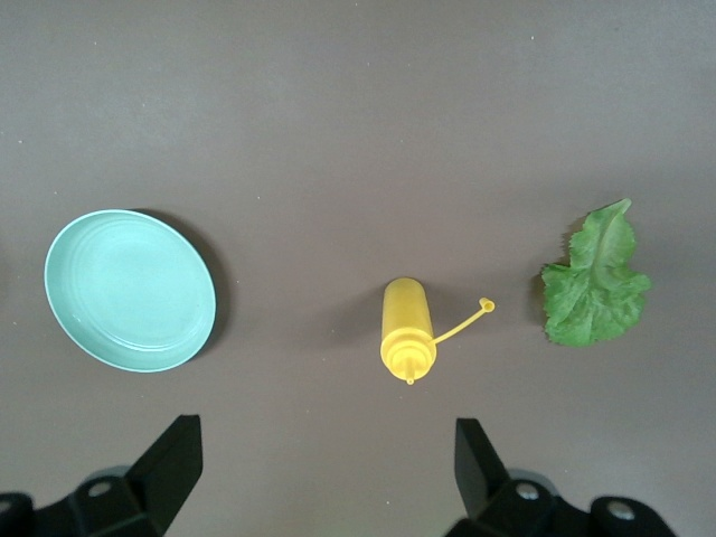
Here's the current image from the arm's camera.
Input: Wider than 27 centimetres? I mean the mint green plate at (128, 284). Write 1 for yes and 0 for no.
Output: 0
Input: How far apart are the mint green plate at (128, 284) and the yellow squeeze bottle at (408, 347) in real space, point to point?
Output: 35.2 centimetres
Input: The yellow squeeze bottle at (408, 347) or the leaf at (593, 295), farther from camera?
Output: The leaf is the more distant one.
